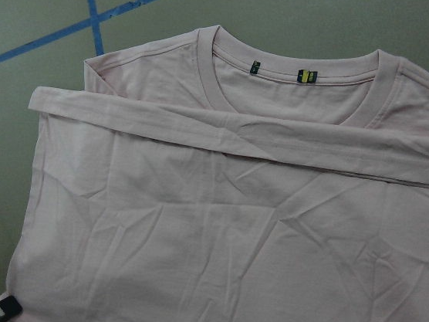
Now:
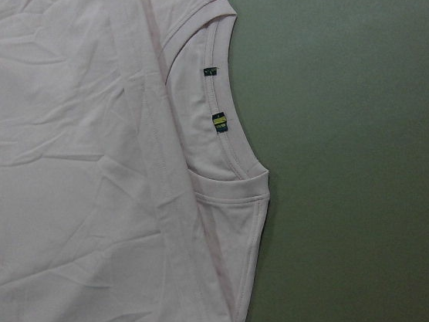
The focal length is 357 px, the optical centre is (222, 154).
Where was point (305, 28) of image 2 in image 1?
out of view
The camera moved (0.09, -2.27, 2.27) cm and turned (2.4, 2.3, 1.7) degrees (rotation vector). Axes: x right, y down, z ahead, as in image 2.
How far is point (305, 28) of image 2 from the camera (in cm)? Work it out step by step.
In image 1: out of view, so can't triangulate
Depth ≈ 32.0 cm
